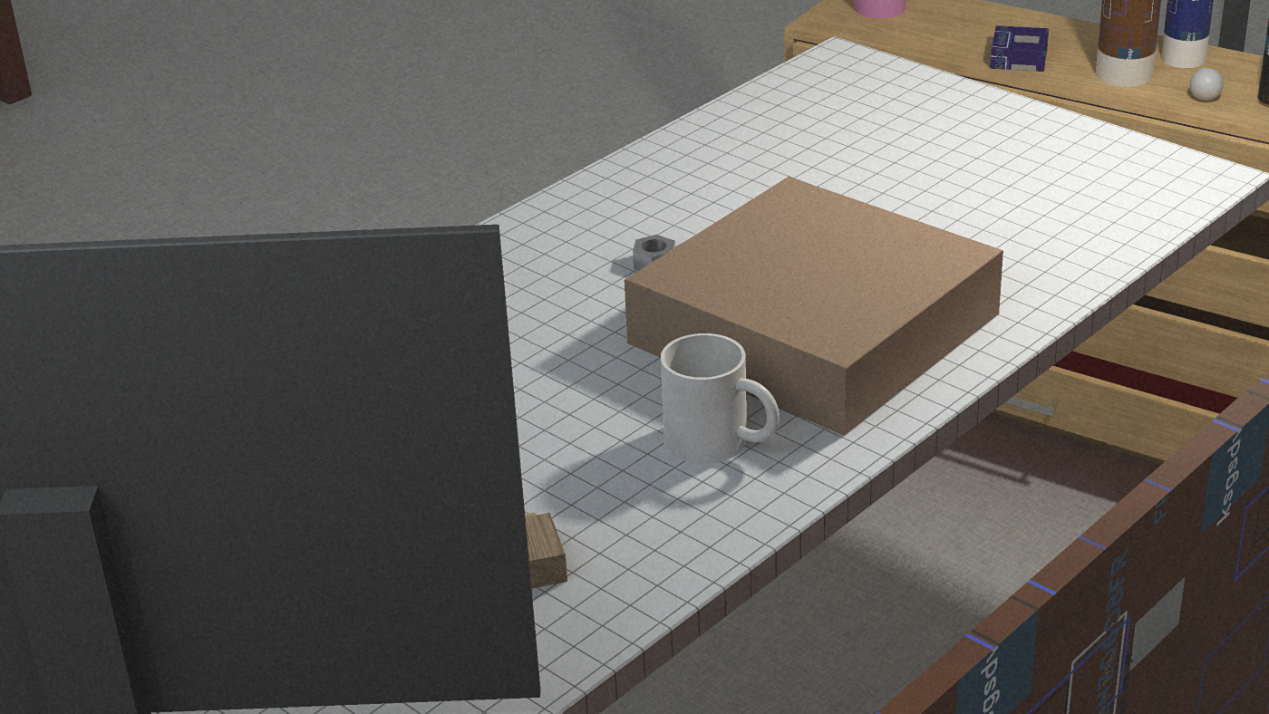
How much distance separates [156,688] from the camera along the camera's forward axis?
1279mm

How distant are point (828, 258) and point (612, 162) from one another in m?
0.396

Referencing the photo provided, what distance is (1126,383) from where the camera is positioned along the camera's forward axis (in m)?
2.855

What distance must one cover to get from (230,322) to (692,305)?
2.192ft

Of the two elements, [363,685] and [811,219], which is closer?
[363,685]

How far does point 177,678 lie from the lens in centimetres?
127.4

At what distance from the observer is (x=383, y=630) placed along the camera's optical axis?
4.116 feet

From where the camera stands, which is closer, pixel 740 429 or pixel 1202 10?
pixel 740 429

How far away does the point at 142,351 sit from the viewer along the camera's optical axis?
3.740ft

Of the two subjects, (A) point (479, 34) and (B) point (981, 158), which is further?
(A) point (479, 34)

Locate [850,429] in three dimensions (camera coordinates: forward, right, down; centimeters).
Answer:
(168.6, 18.2, 6.1)

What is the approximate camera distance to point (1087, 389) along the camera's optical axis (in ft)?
8.902

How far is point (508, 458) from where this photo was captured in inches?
46.60

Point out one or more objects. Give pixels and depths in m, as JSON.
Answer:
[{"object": "box", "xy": [820, 298], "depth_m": 1.738}, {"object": "block", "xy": [545, 552], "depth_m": 1.524}]

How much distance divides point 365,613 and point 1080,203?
1022 mm

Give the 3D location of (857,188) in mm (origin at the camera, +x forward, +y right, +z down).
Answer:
(2047, 228, -172)

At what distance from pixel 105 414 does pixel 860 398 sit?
0.718 meters

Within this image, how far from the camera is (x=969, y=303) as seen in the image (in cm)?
177.9
